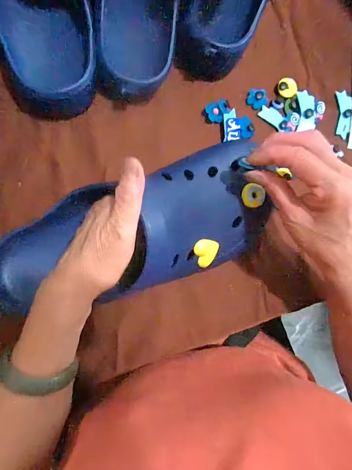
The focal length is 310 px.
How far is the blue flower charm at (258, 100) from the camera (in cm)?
38.2
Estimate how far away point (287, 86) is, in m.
0.381
